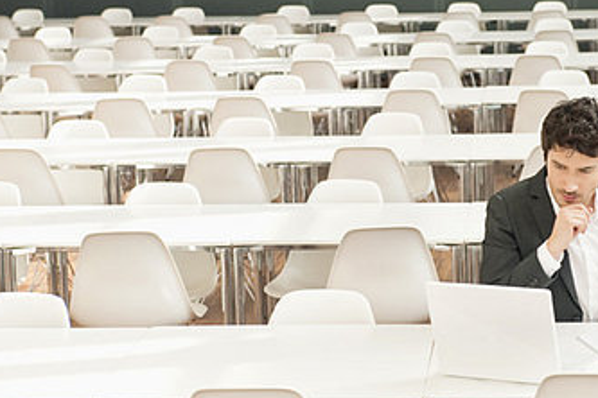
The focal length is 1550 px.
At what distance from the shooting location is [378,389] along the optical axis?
3829 mm

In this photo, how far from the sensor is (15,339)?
4.47 m

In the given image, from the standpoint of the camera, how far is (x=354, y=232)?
5334mm

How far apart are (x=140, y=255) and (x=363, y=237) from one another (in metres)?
0.79

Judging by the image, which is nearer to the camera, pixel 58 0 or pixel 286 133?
pixel 286 133

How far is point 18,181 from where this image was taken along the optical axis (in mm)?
7278

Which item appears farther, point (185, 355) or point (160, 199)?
point (160, 199)

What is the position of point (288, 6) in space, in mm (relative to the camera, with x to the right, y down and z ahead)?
(-117, -2100, 16821)

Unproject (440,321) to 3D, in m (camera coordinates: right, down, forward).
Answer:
(0.36, 0.31, 3.88)

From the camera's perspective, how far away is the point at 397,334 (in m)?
4.34

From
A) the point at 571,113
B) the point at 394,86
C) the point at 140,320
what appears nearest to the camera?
the point at 571,113

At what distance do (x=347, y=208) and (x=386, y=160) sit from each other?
36.5 inches

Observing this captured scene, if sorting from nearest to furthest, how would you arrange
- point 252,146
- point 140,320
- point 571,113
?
point 571,113 → point 140,320 → point 252,146

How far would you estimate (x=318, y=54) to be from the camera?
11662 mm

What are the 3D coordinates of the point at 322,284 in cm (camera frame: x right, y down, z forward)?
(9, 34, 624)

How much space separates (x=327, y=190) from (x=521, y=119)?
2.62 meters

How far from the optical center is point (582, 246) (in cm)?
433

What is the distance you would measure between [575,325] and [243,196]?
3.08 metres

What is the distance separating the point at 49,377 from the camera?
13.3 feet

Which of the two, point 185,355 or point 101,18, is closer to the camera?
point 185,355

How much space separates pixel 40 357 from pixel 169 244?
1421 millimetres

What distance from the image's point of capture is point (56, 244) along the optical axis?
5.80 m

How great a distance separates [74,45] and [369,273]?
8738 millimetres
